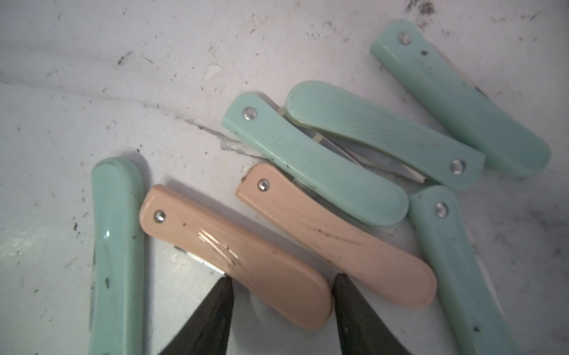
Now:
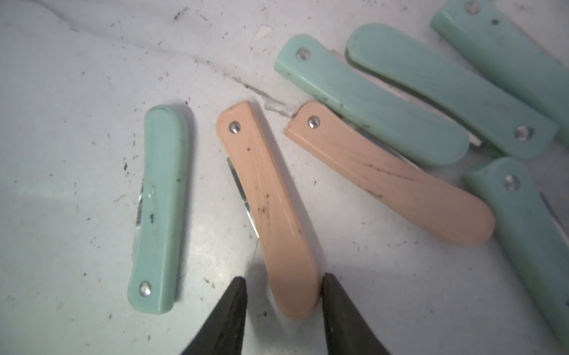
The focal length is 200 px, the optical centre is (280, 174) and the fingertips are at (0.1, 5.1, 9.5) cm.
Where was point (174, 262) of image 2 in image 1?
[137, 325]
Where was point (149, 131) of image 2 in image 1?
[97, 189]
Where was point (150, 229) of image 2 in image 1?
[106, 295]
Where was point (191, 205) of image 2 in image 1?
[152, 258]
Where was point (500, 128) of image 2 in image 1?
[437, 165]
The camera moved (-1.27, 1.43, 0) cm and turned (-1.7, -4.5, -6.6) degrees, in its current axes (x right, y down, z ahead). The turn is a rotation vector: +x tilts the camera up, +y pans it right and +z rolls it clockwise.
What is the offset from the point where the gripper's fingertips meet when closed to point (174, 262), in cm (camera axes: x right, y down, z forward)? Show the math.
Same point in image 1: (137, 325)
Lens distortion: small, but non-square pixels can throw off triangulation
Depth ≈ 9.8 cm
Right of the camera ≈ -5.2 cm
Down from the camera ≈ 4.0 cm
From the fingertips = (right, down, depth) − fingertips = (-5.2, 4.0, 9.8) − (0.1, 5.1, 9.5) = (-5.3, -1.1, 0.3) cm
Would closing now pinch that exact spot? no
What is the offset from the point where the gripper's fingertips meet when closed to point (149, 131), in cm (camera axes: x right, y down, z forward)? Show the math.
Same point in image 1: (97, 189)
Lens distortion: small, but non-square pixels can throw off triangulation
Depth ≈ 10.3 cm
Right of the camera = (x − centre x) × depth ÷ focal length = (149 − 280) × 10.3 ÷ 200 = -6.7 cm
Down from the camera = (y − centre y) × depth ÷ focal length = (131 − 174) × 10.3 ÷ 200 = -2.2 cm
From the fingertips = (right, down, depth) − fingertips = (-6.7, -2.2, 10.3) − (0.1, 5.1, 9.5) = (-6.8, -7.3, 0.8) cm
Would closing now pinch that exact spot? no
